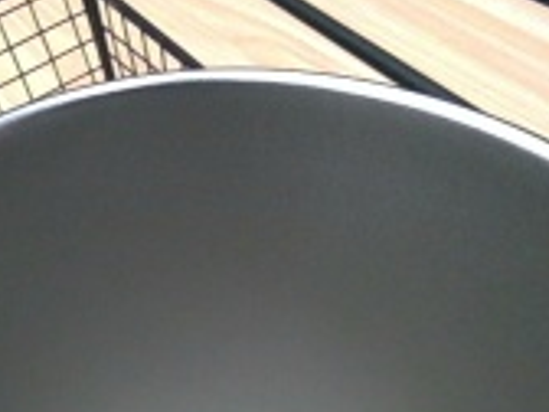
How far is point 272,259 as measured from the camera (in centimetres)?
9.2

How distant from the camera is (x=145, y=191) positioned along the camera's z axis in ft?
0.278

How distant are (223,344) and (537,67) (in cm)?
25.3

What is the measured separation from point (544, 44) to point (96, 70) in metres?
0.196

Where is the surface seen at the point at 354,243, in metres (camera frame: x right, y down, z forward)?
(0.009, 0.005, 0.090)

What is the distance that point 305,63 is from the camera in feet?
1.059

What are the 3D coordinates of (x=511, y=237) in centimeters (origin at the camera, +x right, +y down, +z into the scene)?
(2.4, 0.3, 8.1)

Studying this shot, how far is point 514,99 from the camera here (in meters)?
0.299

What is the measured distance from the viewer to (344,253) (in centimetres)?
9.0

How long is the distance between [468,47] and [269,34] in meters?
0.088

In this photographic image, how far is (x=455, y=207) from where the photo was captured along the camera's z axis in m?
0.083

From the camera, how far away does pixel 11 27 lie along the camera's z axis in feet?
1.205

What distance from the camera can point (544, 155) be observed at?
0.077 m

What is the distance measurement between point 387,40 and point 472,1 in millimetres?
48

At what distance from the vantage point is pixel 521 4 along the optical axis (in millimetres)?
343

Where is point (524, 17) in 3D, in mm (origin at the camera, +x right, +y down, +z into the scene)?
(107, -82, 336)

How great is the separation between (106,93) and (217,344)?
3.8 cm
